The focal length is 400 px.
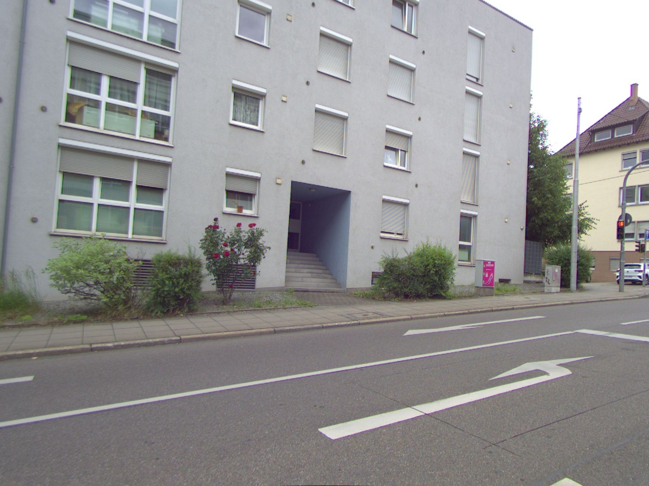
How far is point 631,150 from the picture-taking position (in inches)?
1320

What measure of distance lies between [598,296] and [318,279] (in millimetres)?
10574

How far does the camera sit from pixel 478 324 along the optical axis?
886cm

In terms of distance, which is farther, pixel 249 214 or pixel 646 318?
pixel 249 214

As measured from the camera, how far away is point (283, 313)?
9.65 m

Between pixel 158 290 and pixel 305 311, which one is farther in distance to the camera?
pixel 305 311

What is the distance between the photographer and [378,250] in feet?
51.3

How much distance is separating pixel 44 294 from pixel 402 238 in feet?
39.7

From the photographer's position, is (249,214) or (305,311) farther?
(249,214)

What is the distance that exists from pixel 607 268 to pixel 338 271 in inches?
1206

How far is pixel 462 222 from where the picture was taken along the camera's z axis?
1859 centimetres

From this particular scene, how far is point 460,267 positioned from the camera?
18.1 metres

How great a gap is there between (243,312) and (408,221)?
29.7 ft

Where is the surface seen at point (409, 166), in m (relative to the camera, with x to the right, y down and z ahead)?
(3.54, -3.07, 16.57)

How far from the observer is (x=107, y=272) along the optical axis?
8.80 metres

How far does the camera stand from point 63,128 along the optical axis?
10.5 meters

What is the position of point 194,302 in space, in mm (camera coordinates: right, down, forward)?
(-3210, 1421, 9898)

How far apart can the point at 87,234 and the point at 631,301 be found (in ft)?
54.3

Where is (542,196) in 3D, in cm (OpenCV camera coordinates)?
(1149, -236, 2094)

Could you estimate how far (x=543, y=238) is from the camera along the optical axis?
74.4 feet

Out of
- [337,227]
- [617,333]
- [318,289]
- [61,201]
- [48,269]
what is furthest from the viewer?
[337,227]

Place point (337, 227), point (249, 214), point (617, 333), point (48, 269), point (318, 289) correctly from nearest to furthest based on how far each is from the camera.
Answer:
point (617, 333) < point (48, 269) < point (249, 214) < point (318, 289) < point (337, 227)

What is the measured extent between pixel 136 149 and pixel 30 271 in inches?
158
